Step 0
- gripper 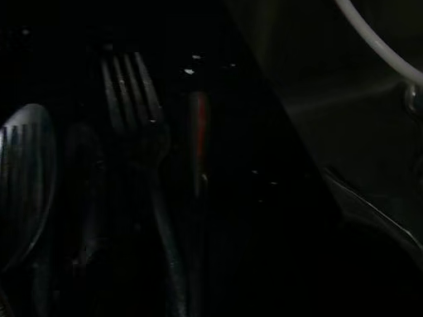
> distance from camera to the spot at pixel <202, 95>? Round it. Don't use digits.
Seventeen centimetres.
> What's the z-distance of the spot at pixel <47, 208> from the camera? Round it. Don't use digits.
Twelve centimetres.
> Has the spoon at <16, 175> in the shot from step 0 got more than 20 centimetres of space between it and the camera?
No.
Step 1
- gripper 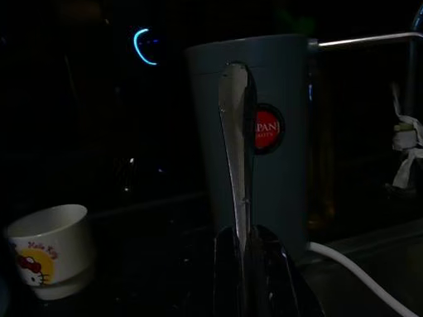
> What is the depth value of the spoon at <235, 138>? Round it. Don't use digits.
Eleven centimetres.
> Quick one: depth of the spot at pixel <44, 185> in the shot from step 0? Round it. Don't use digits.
Thirteen centimetres.
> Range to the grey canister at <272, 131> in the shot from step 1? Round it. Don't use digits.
Thirty-three centimetres.
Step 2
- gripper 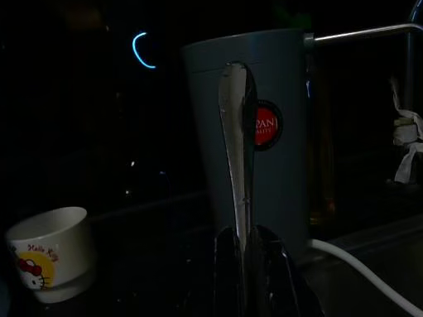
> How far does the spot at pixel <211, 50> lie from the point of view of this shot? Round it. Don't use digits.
Thirty-two centimetres.
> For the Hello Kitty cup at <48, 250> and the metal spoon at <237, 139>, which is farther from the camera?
The Hello Kitty cup.
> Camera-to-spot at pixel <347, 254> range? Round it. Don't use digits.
Forty centimetres.
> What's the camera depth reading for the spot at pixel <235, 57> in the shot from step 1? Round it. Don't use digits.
Thirty-one centimetres.
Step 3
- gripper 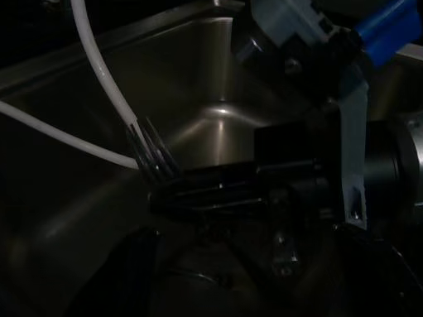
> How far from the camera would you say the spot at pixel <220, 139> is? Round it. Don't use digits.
Fifty-eight centimetres.
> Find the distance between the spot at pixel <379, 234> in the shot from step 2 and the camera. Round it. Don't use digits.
Forty-two centimetres.
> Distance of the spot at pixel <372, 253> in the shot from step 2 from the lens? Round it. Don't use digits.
Forty-one centimetres.
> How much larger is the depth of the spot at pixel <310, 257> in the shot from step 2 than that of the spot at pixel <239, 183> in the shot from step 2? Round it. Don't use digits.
Thirty centimetres.
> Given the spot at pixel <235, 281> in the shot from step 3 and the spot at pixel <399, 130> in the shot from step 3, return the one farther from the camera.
The spot at pixel <235, 281> in the shot from step 3.
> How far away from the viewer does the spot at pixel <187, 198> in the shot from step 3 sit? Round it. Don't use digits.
Seventeen centimetres.
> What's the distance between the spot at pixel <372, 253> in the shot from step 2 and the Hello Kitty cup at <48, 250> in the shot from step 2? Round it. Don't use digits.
Thirty-eight centimetres.
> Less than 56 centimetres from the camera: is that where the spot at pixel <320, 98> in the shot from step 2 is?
Yes.
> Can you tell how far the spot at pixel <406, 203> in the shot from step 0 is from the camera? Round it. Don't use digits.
Thirty-seven centimetres.
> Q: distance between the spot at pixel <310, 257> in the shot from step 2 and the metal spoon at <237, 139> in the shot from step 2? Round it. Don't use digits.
Thirty-four centimetres.
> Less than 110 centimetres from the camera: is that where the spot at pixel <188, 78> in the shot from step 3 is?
Yes.
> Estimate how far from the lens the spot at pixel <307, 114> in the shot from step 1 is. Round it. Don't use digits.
Thirty-five centimetres.
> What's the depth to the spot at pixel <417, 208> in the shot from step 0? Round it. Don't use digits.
Thirty-seven centimetres.
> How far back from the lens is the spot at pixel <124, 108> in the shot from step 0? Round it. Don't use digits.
Fifteen centimetres.
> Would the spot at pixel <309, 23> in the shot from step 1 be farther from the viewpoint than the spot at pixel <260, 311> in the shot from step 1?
Yes.
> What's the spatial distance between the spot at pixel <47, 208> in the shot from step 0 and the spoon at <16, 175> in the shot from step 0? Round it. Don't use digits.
Two centimetres.
